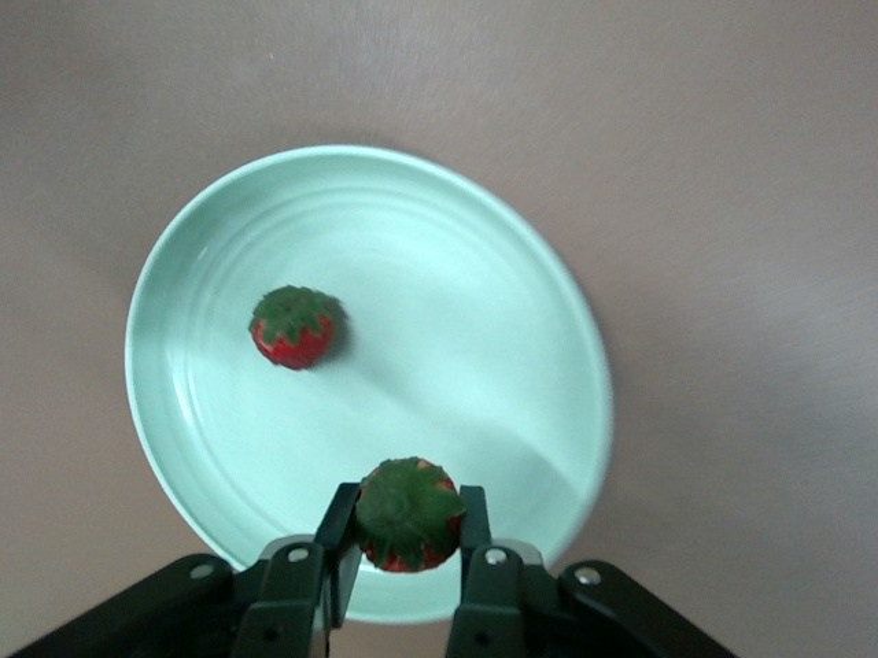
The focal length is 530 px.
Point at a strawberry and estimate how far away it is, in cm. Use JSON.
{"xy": [409, 506], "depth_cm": 14.3}
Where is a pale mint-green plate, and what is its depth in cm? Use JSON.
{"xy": [468, 366], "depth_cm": 22.0}
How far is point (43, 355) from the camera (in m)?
0.27
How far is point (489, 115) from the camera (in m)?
0.20
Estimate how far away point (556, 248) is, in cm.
20.6
